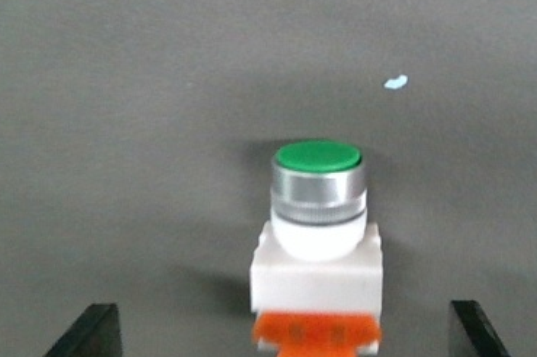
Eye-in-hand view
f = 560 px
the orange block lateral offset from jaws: 1.0 centimetres right
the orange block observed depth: 16.0 centimetres
